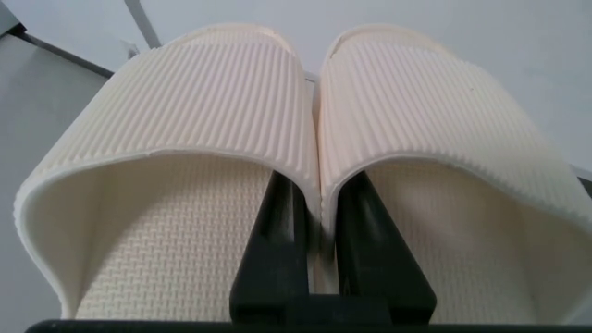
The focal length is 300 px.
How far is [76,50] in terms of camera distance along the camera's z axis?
99.6cm

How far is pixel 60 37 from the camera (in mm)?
977
